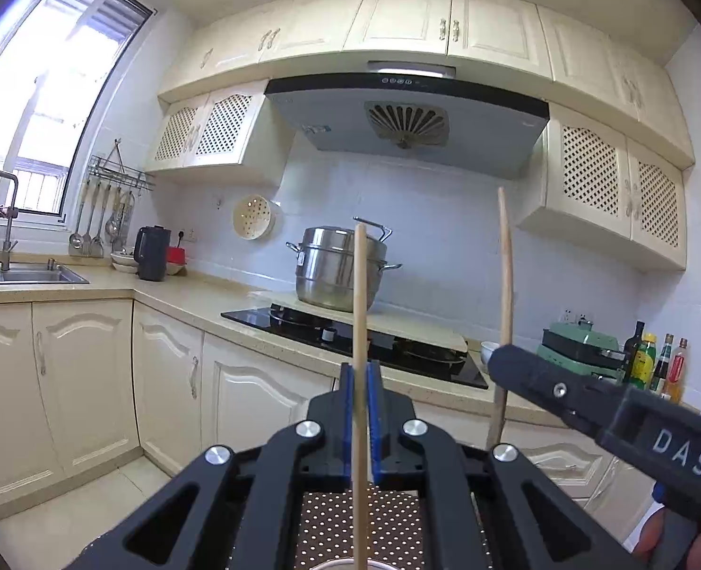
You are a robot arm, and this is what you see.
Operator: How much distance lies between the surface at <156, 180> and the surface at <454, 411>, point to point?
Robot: Looks like 1781 mm.
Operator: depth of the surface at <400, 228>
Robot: About 1174 mm.
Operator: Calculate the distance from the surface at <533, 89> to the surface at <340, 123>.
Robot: Best guess: 746 mm.
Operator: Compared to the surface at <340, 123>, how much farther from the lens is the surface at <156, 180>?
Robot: It's 317 mm farther away.
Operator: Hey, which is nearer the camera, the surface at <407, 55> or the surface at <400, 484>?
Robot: It's the surface at <400, 484>.
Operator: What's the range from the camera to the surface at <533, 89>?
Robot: The camera is 694 mm from the surface at <533, 89>.
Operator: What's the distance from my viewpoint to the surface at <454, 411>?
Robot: Roughly 562 mm from the viewpoint.
